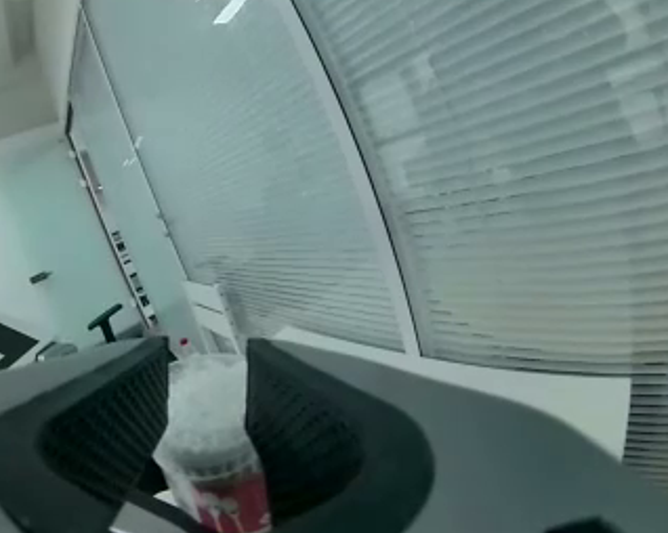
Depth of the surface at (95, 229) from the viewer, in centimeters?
The surface at (95, 229) sits about 224.1 cm away.
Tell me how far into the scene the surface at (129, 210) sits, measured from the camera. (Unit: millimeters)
Looks like 1438 mm.
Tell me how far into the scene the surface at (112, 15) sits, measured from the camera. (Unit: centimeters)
Close to 70.1 cm.
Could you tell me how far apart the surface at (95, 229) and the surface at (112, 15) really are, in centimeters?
~211.5 cm
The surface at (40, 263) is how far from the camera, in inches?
76.9 in.
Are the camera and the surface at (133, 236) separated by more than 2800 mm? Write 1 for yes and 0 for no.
0
